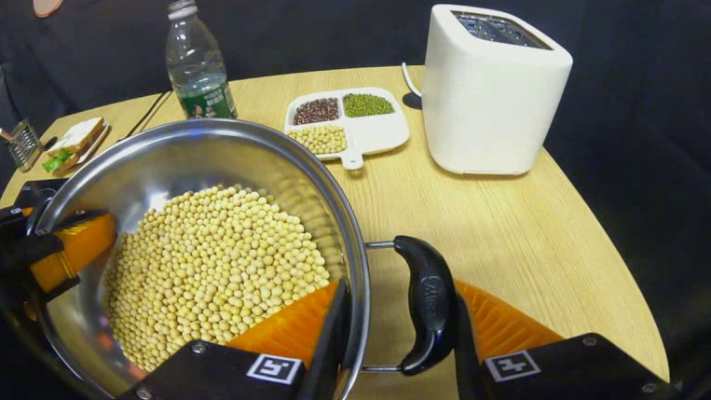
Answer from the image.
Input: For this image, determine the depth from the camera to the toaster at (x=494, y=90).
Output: roughly 225 mm
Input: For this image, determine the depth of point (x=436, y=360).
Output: roughly 102 mm
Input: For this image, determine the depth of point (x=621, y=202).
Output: roughly 570 mm
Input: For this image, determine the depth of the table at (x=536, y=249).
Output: roughly 240 mm
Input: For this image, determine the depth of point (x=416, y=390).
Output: roughly 170 mm
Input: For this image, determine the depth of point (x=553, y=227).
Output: roughly 254 mm
